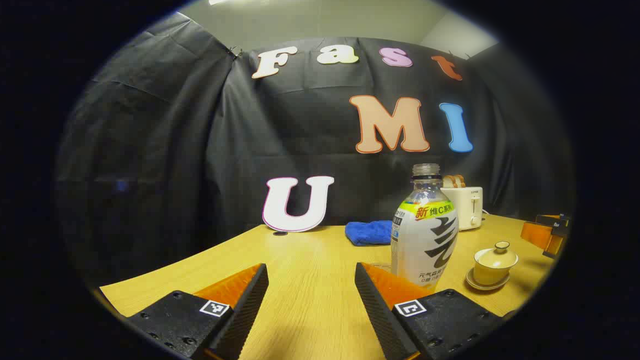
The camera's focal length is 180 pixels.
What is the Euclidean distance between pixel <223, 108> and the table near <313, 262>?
Approximately 0.958 m.

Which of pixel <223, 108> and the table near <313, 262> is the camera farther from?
The more distant is pixel <223, 108>.

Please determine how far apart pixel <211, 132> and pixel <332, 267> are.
Roughly 0.931 m.

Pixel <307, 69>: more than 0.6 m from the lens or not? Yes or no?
yes

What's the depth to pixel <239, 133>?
Its depth is about 0.822 m.

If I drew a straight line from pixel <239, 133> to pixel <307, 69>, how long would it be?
Close to 0.625 m.

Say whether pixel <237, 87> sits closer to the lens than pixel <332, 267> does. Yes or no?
no

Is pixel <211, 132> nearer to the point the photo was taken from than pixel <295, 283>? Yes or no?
no

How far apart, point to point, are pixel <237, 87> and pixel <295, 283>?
I'd say 1.131 m.

